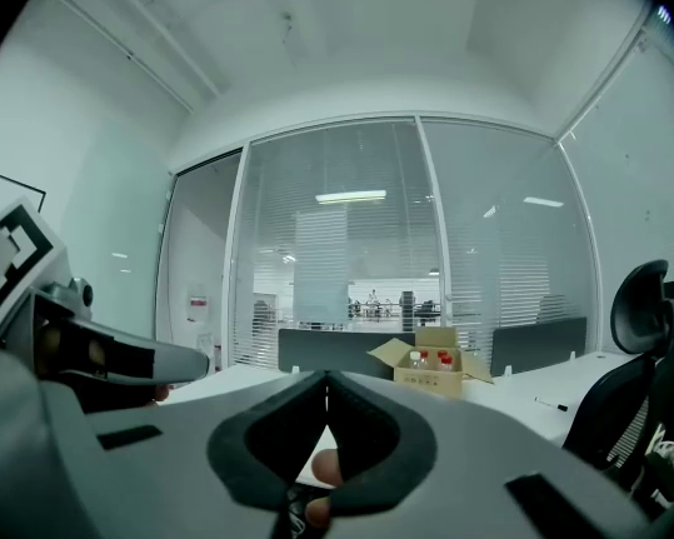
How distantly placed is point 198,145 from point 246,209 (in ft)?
3.588

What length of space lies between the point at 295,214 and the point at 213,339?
6.176 feet

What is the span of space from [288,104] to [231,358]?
1.982 meters

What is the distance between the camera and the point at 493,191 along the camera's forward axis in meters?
0.905

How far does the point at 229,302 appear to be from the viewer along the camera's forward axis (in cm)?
106.8

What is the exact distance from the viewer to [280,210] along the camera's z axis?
1126 millimetres

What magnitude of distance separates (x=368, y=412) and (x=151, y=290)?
199.4 centimetres

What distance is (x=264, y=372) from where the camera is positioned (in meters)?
0.908

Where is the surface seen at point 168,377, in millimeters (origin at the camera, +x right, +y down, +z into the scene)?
(-111, 71, 87)

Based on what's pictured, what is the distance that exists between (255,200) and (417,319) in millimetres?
1226

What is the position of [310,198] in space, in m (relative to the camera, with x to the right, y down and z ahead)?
(-0.157, -0.436, 1.103)

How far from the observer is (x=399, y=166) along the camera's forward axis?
1039 mm

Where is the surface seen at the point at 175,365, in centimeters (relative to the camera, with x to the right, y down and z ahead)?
(-11.1, 6.6, 9.5)

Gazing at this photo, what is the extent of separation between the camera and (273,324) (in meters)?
1.032

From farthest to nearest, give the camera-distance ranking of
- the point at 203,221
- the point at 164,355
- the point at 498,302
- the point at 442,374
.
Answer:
the point at 203,221 > the point at 498,302 > the point at 442,374 > the point at 164,355

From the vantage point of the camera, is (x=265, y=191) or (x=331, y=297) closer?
(x=331, y=297)

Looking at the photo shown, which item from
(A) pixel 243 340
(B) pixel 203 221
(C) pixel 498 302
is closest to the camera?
(C) pixel 498 302

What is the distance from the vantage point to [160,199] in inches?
51.01

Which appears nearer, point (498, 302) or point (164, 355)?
point (164, 355)

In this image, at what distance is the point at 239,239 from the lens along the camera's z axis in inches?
45.21

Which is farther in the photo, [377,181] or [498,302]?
[377,181]

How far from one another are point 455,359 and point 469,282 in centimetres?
41.3

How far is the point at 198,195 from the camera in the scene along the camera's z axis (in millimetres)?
2012
